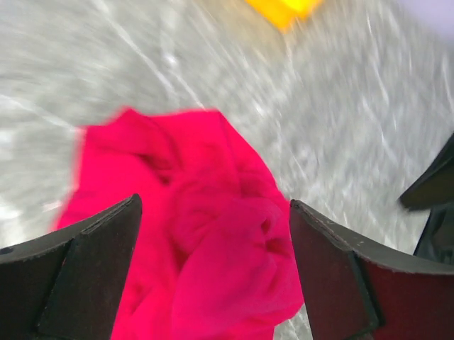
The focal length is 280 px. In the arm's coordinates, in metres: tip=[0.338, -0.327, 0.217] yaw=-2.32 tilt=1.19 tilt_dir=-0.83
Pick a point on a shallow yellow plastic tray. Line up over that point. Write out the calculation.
Shallow yellow plastic tray: at (281, 12)
Where the gripper would land: (191, 229)
Offset right in the image ~ 0.112 m
Offset up in the image ~ 0.307 m
Image right, in the arm's axes = (cos(yaw), sin(yaw)) = (cos(-2.32), sin(-2.32)) = (-0.681, -0.732)
Image up, in the arm's axes = (-sin(yaw), cos(yaw)) = (0.732, -0.681)
Move = offset right * image right + offset up * image up = 0.112 * (-0.681, -0.732) + 0.307 * (0.732, -0.681) = (0.148, -0.291) m
Goal = tip + move = (0.338, -0.327) + (0.148, -0.291) = (0.486, -0.618) m
Distance to move = sqrt(0.148**2 + (-0.291)**2) = 0.326 m
Lined up before moving (within 0.02 m)? 0.326 >= 0.02, so no
